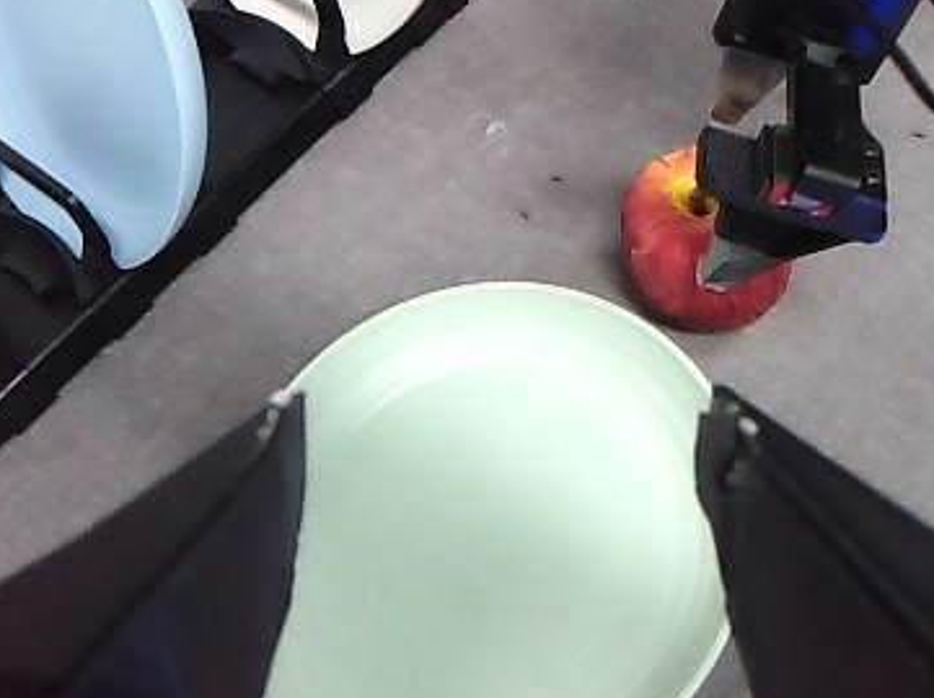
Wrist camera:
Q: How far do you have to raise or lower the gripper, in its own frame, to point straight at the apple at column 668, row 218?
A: 3.9 in down
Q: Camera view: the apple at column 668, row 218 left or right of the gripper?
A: Right
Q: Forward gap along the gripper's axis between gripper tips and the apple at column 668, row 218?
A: 12.4 in
